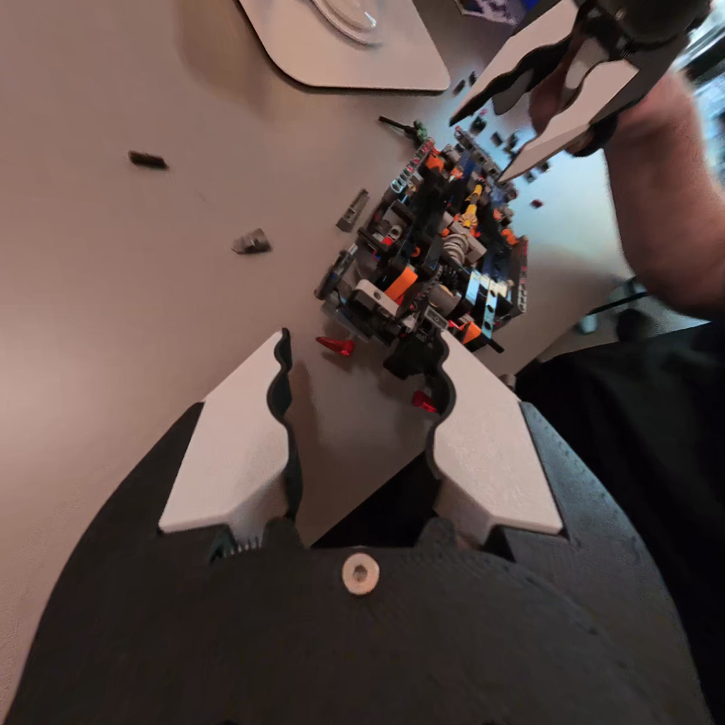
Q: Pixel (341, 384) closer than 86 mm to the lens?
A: No.
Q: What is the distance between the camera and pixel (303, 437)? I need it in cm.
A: Approximately 18.7 cm.
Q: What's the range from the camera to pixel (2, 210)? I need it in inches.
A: Approximately 5.6 in.
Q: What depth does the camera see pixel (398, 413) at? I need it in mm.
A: Approximately 223 mm.
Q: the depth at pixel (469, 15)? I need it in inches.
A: Approximately 16.2 in.
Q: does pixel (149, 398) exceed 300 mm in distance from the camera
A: No.
